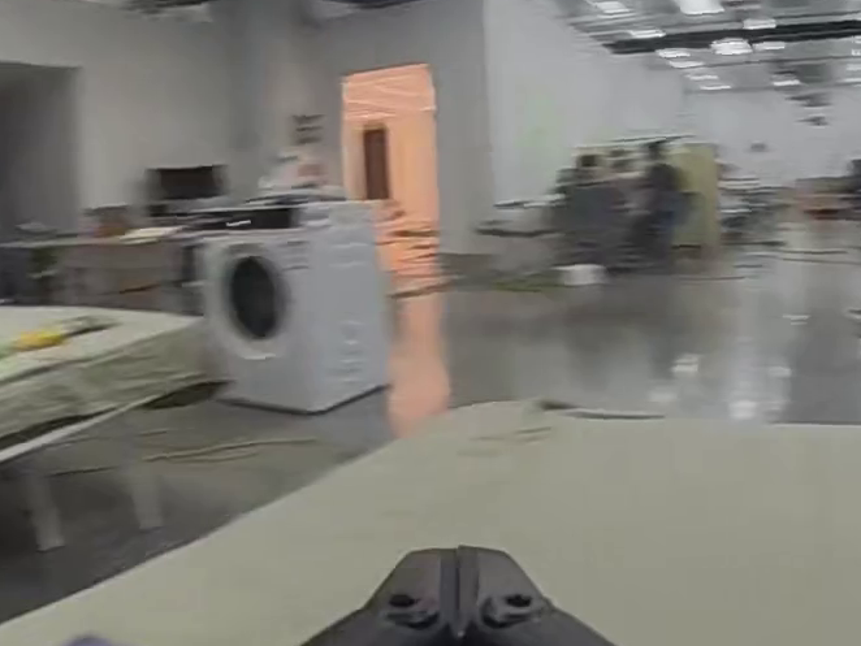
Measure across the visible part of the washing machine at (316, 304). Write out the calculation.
Physical size ≈ 78.5 cm
Edge pixels: (205, 312), (387, 300)
Size in pixels = √((387 − 205)² + (312 − 300)²) = 182 px
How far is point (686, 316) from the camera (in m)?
4.847
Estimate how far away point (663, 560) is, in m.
0.702
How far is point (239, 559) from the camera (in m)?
0.739
